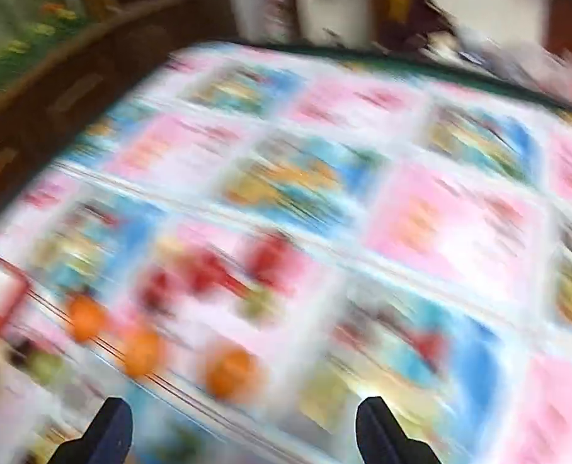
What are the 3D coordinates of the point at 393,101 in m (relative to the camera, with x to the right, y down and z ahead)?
(0.126, -0.155, 0.424)

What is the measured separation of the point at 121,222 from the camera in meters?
0.338

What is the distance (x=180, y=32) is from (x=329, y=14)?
0.564 metres

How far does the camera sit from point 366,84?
1.499ft

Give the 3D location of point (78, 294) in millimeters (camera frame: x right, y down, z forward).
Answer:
(-173, 48, 287)

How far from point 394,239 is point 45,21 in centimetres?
127.7

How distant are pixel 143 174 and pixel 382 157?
0.237 metres

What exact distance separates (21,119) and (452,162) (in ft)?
3.698

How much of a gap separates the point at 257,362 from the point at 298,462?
69mm

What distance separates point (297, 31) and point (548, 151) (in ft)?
4.062

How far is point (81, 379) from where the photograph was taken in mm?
234

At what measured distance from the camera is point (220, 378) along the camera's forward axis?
7.96 inches

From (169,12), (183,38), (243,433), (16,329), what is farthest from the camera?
(183,38)

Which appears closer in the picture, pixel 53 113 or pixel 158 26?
pixel 53 113

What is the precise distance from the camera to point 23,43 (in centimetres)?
90.3

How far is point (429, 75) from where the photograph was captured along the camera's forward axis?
0.466 m

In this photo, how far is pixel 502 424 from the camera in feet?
0.607

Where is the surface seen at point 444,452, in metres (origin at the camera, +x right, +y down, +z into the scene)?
(0.094, 0.119, 0.180)

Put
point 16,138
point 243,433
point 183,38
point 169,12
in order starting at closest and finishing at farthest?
1. point 243,433
2. point 16,138
3. point 169,12
4. point 183,38

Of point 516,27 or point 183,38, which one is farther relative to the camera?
point 183,38

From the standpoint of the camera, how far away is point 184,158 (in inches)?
15.37

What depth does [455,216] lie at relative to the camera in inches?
11.67

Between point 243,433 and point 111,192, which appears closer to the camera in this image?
point 243,433
